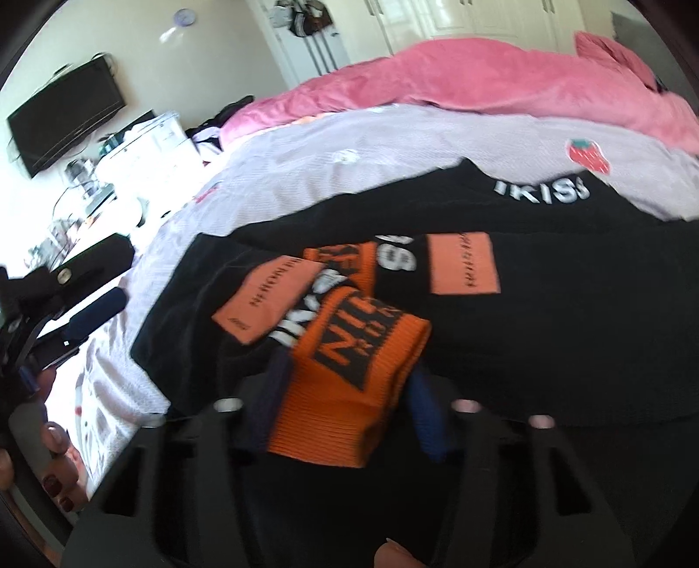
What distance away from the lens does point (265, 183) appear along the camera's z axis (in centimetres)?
34.3

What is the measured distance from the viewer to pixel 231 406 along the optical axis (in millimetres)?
72

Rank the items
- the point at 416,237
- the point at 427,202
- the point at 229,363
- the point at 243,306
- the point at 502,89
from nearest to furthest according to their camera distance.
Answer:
1. the point at 229,363
2. the point at 243,306
3. the point at 416,237
4. the point at 427,202
5. the point at 502,89

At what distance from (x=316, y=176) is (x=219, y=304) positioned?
214 millimetres

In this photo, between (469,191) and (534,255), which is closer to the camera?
(534,255)

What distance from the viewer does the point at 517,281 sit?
131 mm

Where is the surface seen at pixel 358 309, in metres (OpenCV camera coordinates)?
(0.005, 0.011, 0.126)

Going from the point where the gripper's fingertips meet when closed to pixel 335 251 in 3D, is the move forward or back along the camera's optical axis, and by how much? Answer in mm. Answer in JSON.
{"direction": "forward", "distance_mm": 47}

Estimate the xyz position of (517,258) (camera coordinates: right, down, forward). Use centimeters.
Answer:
(10.5, -1.8, 14.2)

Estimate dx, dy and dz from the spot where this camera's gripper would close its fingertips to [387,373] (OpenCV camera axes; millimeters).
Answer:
(15, -2, -26)

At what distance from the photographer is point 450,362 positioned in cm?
11.7

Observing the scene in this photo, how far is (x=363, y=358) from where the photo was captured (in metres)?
0.110

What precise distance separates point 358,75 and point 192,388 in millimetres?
706

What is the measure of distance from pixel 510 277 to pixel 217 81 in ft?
8.933

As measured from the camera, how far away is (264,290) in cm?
15.2

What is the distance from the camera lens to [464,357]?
4.58 inches

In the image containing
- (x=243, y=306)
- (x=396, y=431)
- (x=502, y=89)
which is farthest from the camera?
(x=502, y=89)

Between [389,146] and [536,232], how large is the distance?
0.230 metres

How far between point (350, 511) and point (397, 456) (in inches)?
1.27

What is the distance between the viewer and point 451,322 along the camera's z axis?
13.2cm

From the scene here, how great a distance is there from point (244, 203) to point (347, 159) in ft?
0.481

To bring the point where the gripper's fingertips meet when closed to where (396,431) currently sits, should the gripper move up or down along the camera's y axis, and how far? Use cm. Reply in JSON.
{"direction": "down", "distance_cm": 2.7}

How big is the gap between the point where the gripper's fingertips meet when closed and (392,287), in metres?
0.052

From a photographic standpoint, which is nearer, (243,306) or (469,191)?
(243,306)

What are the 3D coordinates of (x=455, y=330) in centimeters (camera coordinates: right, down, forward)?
(5.5, 2.2, 12.8)

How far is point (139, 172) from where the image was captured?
3.304ft
